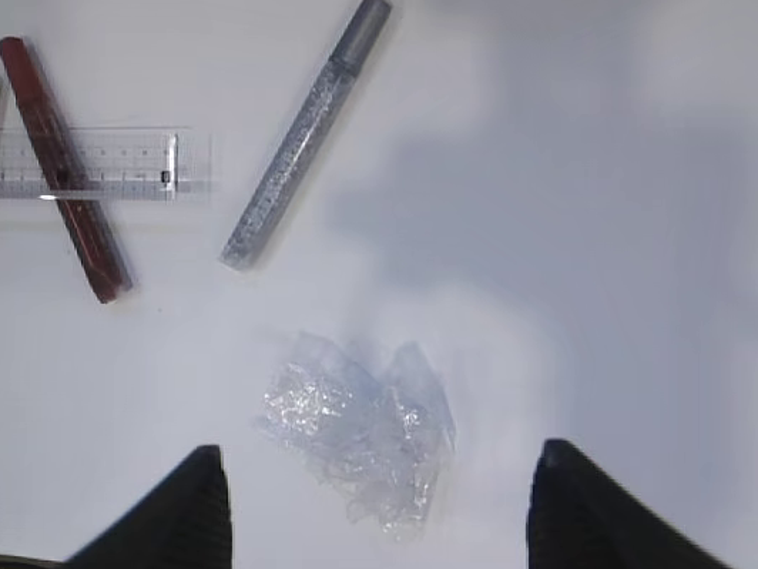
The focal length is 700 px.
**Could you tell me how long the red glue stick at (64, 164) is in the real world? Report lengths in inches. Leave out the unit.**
5.0

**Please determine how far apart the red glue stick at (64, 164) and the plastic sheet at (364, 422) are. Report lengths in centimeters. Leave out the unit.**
17.9

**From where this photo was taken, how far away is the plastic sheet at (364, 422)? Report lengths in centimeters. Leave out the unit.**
30.4

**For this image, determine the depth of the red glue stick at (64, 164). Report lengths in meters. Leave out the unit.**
0.321

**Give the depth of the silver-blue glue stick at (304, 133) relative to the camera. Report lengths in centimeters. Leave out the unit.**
29.7

